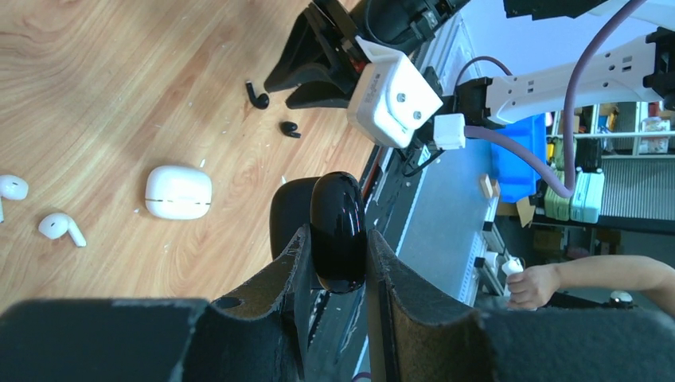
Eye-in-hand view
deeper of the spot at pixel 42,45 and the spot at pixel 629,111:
the spot at pixel 629,111
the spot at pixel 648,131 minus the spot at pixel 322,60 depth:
330.1 cm
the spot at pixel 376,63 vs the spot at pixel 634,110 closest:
the spot at pixel 376,63
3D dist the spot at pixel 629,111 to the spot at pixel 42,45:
487.1 cm
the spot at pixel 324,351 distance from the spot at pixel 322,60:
38.0 cm
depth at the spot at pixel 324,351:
46.9 cm
